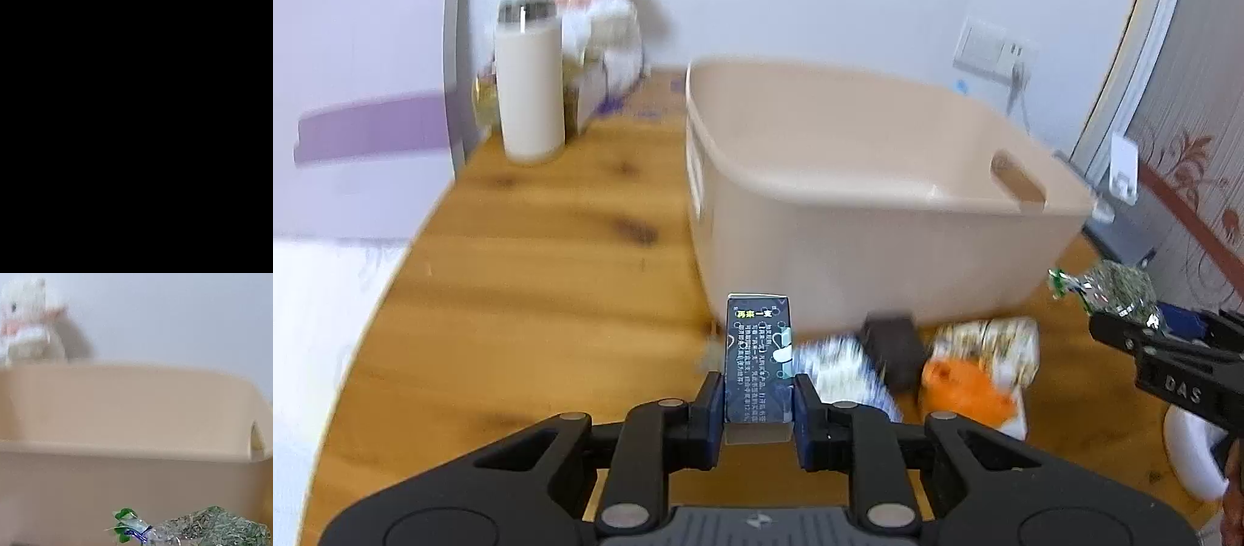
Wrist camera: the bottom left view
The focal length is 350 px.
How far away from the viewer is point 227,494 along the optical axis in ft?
0.70

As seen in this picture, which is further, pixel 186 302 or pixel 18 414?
pixel 186 302

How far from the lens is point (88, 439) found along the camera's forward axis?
0.43 metres

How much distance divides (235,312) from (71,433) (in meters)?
0.39

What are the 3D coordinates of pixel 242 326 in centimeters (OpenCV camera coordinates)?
(19.1, -16.2, 64.8)

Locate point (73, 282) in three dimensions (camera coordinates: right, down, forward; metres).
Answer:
(-0.137, -0.265, 0.706)

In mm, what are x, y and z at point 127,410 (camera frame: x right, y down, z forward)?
(-11, 1, 415)

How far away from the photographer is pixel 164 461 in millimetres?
206

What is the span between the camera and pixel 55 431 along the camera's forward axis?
1.432ft

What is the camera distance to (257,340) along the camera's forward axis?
0.65m

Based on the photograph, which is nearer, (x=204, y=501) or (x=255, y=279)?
(x=204, y=501)

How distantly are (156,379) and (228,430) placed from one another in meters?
0.10

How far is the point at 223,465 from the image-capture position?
0.20 metres

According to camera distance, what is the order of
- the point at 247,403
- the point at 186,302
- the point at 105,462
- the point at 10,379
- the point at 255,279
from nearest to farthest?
the point at 105,462, the point at 247,403, the point at 10,379, the point at 255,279, the point at 186,302

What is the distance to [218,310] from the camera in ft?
2.13

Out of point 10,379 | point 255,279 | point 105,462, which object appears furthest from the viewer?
point 255,279

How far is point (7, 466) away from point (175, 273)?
1.765ft

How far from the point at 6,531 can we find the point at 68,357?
554 millimetres

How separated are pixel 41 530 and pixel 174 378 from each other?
0.730 ft

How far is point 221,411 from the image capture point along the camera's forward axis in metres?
0.39

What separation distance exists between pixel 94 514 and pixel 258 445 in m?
0.16

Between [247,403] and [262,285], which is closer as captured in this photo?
[247,403]

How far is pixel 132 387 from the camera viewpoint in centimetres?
40.7
